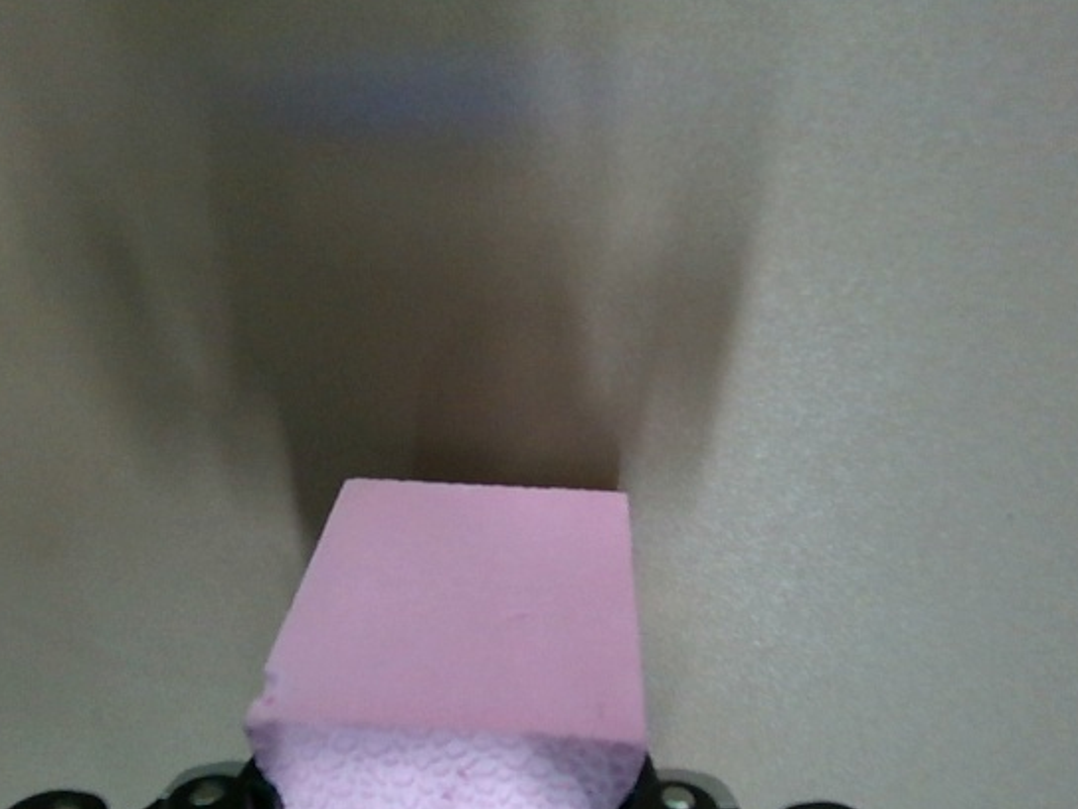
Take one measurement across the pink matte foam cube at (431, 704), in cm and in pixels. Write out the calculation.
Physical size ≈ 5.7 cm
Edges: (254, 704), (643, 704)
Size in pixels = 643 − 254 = 389 px
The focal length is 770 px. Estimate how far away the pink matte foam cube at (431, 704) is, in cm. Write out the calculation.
Depth = focal length × physical size / size in pixels = 770 × 5.7 / 389 = 11.3 cm
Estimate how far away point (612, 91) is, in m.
0.132
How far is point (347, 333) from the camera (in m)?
0.158
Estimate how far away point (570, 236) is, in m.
0.144
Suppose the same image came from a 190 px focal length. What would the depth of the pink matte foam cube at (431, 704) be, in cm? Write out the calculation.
Depth = focal length × physical size / size in pixels = 190 × 5.7 / 389 = 2.8 cm
